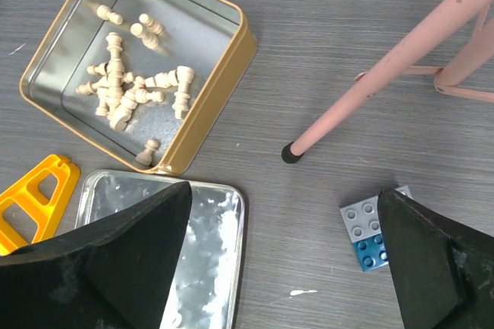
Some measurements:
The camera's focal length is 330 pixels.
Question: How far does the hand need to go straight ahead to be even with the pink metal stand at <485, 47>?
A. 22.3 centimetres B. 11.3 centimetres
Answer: B

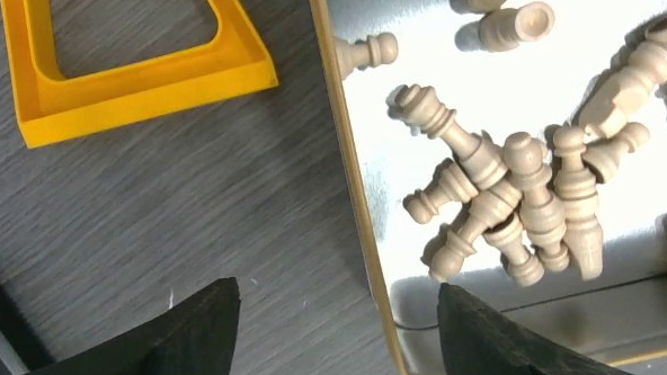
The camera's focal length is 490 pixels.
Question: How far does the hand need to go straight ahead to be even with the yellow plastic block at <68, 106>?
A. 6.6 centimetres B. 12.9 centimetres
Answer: A

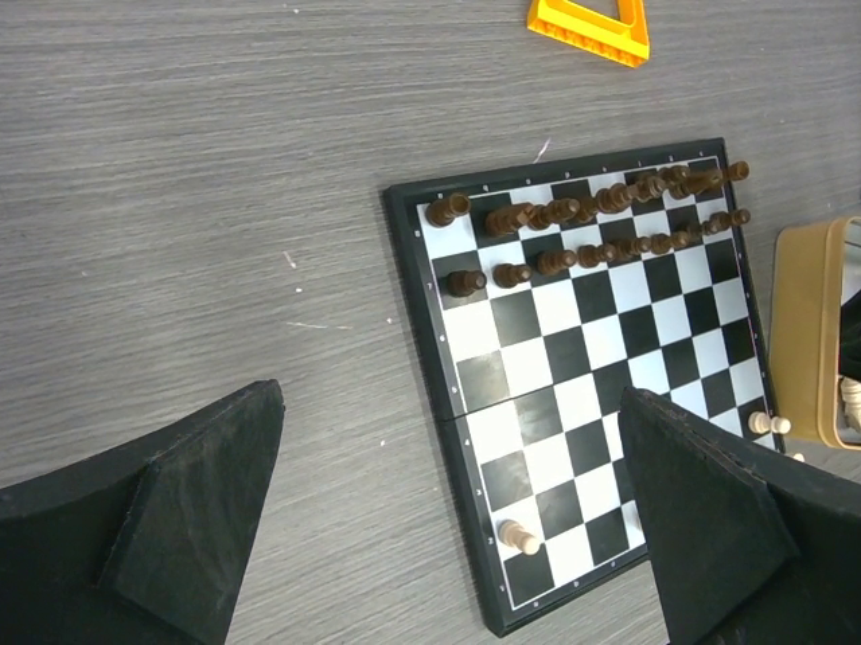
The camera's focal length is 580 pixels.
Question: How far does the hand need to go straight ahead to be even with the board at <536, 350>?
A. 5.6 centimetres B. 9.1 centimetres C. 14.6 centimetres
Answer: C

